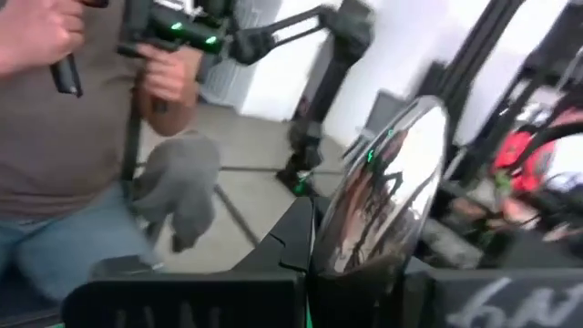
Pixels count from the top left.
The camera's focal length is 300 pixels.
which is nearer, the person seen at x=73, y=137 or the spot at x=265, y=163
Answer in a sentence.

For the person seen at x=73, y=137 versus the spot at x=265, y=163, closer to the camera is the person seen at x=73, y=137.

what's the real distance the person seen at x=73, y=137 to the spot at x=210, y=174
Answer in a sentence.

The segment joining the person seen at x=73, y=137 and the spot at x=210, y=174 has a length of 0.26 m.

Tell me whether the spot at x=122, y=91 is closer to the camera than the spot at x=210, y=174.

yes

